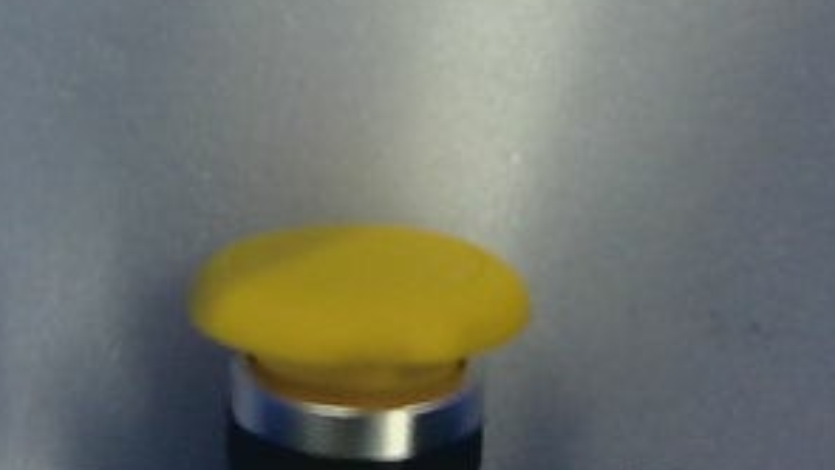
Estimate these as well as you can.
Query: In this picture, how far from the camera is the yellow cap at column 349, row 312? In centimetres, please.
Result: 14.6 cm.
